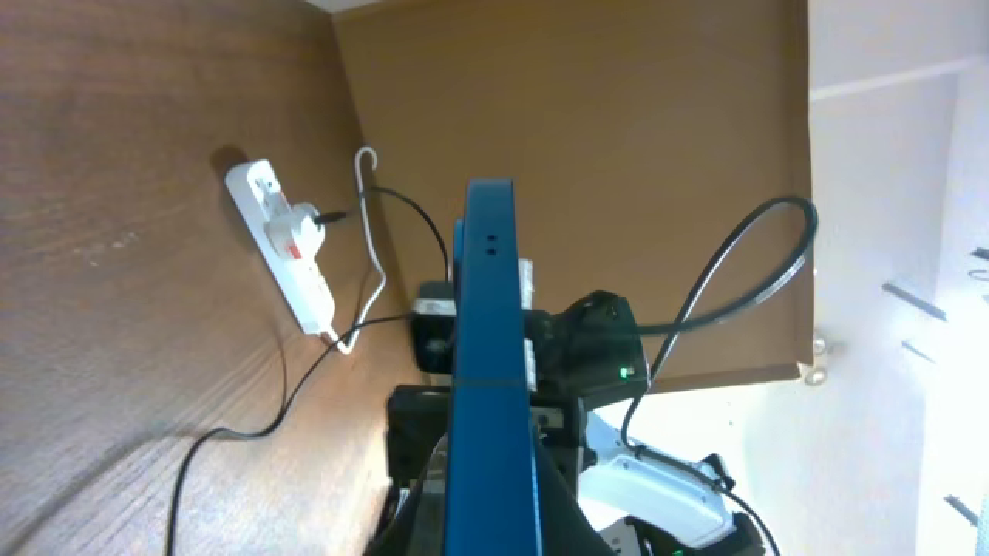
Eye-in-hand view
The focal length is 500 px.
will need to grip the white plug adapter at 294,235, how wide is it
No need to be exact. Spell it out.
Five centimetres
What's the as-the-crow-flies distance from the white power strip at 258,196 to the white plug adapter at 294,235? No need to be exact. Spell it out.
Five centimetres
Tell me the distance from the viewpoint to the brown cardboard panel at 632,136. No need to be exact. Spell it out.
Ninety centimetres
